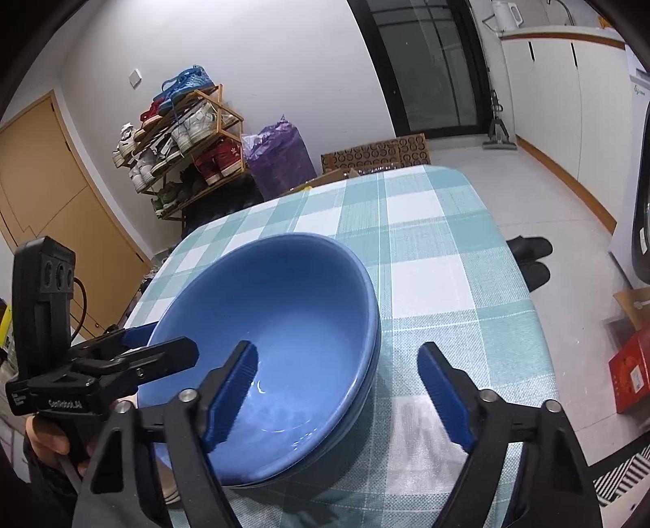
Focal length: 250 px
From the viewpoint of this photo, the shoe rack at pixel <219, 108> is 792mm away.
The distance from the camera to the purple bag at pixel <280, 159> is 857mm.
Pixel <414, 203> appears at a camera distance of 335mm.
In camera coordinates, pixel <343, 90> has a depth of 842mm.
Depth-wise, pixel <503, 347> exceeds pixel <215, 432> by 100mm.
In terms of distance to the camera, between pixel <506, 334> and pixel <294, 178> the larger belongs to pixel <294, 178>.
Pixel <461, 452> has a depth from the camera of 123mm.
